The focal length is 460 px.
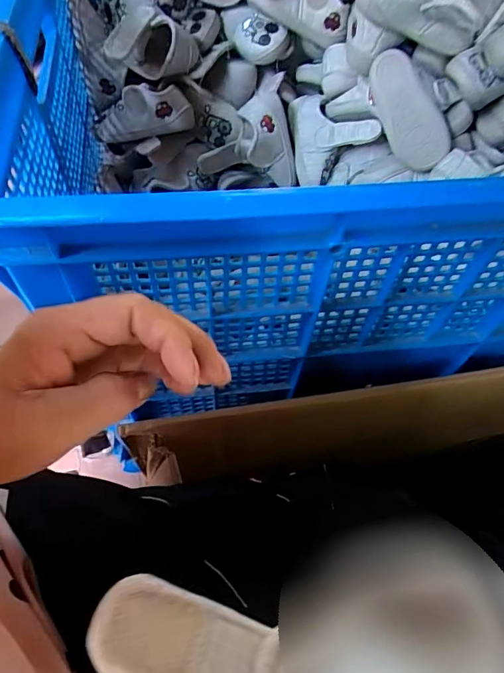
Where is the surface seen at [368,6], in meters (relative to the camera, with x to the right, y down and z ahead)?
(0.144, -0.408, 0.565)

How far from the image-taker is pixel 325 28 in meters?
0.658

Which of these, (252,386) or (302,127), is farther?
(302,127)

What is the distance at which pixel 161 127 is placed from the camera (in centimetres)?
65.9

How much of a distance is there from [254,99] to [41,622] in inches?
26.46

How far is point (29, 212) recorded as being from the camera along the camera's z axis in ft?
0.910

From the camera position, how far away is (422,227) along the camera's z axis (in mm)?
347

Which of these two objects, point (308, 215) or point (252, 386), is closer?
point (308, 215)

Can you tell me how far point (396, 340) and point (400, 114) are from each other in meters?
0.313

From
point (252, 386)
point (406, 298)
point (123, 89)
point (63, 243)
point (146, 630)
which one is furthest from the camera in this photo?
point (123, 89)

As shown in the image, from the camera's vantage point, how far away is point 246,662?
0.566 feet

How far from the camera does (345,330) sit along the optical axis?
0.465 m

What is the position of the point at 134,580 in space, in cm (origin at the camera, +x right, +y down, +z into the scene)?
(-4.4, 9.2, 17.2)

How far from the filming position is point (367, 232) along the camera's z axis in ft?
1.125

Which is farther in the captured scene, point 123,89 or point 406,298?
point 123,89

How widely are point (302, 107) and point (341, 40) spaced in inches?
4.06

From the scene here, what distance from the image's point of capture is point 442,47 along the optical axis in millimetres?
587

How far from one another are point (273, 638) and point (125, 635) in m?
0.059

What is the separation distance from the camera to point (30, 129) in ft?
1.368

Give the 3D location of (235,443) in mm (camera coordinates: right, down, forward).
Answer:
(-19, 124, 528)

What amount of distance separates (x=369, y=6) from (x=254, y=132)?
8.04 inches

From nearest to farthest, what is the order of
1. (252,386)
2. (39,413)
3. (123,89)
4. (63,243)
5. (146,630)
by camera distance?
(146,630), (39,413), (63,243), (252,386), (123,89)

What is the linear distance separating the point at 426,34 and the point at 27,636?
2.401ft
